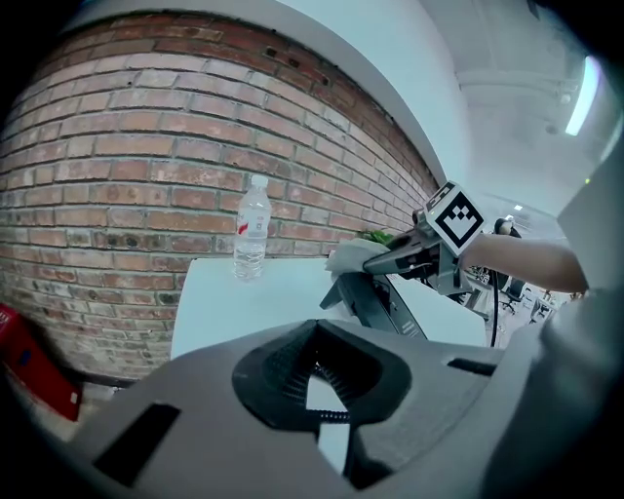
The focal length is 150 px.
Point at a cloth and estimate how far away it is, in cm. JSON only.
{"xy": [350, 258], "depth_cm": 25.8}
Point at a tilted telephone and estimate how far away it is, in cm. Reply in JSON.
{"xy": [385, 306], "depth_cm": 22.1}
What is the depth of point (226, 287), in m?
0.274
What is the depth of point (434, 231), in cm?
16.2
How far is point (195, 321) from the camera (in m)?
0.176
